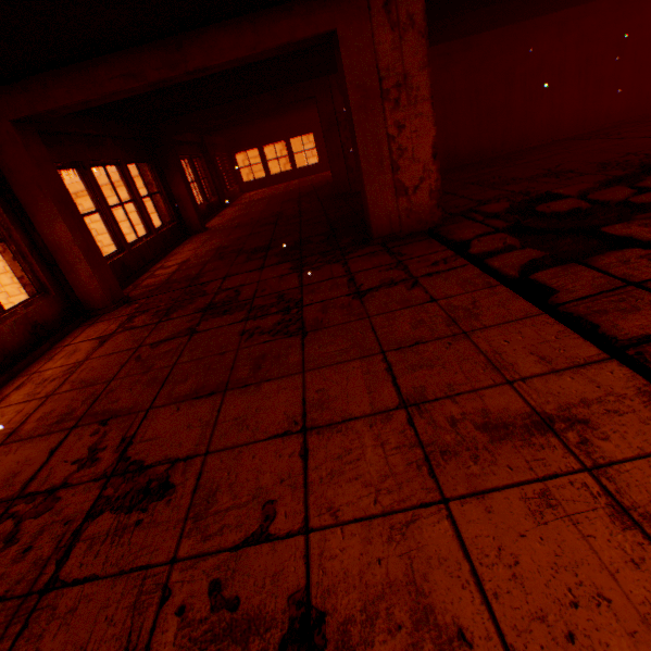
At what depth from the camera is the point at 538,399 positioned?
5.58 ft

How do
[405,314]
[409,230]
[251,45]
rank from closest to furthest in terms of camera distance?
1. [405,314]
2. [251,45]
3. [409,230]

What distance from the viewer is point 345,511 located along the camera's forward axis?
1442 mm

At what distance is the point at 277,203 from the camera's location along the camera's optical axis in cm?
1102

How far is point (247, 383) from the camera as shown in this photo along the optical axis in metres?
2.44

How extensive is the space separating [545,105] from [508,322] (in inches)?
361

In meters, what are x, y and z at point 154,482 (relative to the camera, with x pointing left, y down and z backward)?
(0.89, 0.81, -1.84)

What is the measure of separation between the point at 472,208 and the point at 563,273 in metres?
2.71

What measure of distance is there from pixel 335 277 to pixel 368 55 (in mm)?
2425

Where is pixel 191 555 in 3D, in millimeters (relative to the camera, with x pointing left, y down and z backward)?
(540, 931, -1436)

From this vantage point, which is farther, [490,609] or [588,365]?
[588,365]

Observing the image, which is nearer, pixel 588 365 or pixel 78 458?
pixel 588 365

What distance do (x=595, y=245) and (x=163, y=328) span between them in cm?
431

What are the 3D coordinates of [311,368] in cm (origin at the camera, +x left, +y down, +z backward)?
(10, 30, -240)

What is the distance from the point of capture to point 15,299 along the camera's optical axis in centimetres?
4029

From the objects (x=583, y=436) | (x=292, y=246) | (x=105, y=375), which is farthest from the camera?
(x=292, y=246)

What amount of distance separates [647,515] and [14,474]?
3.16 metres

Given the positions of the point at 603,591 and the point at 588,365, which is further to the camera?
the point at 588,365

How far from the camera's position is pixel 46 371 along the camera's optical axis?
3491 mm

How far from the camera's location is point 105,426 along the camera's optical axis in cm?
239

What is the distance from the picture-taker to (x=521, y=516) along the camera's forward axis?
1263 millimetres

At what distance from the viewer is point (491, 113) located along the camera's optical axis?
8.42m

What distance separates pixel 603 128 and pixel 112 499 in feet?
39.8
